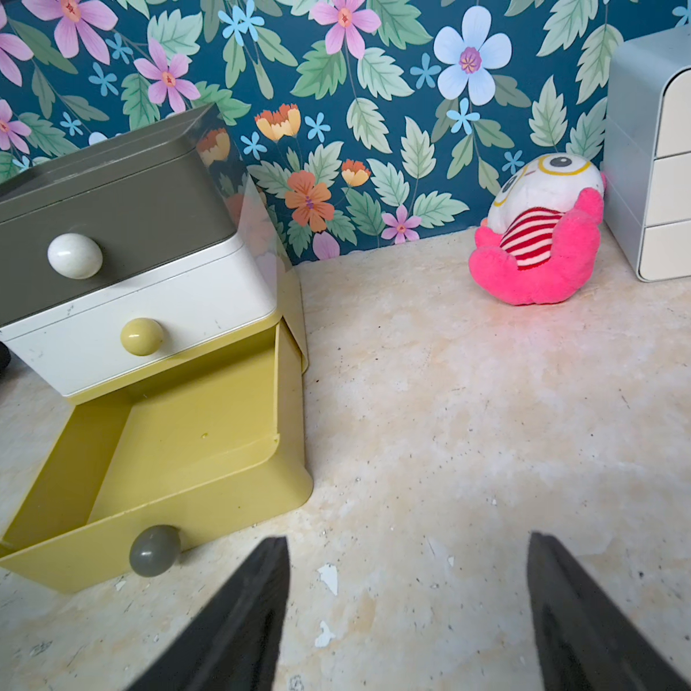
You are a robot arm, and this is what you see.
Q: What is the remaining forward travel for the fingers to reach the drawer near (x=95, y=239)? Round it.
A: 21 cm
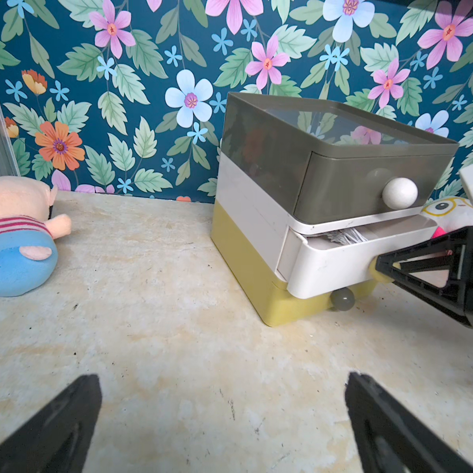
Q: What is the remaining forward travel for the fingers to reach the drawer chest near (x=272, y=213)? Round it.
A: 21 cm
